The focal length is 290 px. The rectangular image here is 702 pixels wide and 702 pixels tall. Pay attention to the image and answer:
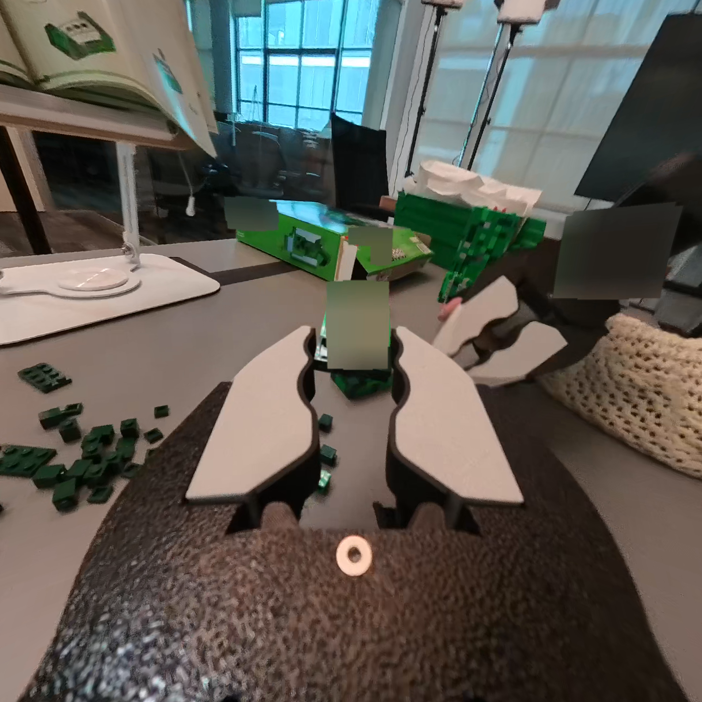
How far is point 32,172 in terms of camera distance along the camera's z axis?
2.501 meters

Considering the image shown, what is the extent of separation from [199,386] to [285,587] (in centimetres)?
21.6

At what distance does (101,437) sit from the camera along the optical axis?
0.172 m

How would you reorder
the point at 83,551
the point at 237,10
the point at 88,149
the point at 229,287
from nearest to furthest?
the point at 83,551
the point at 229,287
the point at 88,149
the point at 237,10

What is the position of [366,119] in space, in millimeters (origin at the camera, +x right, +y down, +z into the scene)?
(201, -2999, 3814)

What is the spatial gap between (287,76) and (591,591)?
6183 mm

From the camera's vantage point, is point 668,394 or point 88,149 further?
point 88,149

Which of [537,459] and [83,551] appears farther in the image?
[83,551]

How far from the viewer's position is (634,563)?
0.560ft

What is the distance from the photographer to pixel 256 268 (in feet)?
1.553

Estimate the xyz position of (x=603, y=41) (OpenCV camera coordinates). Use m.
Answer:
(2.394, -2.931, 2.789)

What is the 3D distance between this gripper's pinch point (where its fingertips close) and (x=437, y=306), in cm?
35.6

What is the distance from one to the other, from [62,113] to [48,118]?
1.1cm

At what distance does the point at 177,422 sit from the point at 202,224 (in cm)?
321.4

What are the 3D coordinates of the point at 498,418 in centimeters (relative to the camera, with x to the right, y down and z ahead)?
(4.1, 1.9, 8.2)

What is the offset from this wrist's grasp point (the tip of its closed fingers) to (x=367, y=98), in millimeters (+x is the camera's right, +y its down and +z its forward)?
(208, -3150, 3547)

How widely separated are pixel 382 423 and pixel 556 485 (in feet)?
0.561

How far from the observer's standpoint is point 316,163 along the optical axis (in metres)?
3.694

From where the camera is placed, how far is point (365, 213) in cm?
116.4

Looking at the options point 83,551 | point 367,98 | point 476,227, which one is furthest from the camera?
point 367,98

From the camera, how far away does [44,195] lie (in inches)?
102.74

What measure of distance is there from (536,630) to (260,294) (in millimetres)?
402

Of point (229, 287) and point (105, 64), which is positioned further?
point (229, 287)

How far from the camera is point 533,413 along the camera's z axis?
27.7cm

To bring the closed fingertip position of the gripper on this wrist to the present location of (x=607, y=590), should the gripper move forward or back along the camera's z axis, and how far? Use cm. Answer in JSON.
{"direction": "back", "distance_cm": 9.5}

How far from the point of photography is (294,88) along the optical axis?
4486 mm

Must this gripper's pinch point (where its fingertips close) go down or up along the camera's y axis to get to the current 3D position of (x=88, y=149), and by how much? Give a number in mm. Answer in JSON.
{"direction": "up", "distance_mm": 1906}
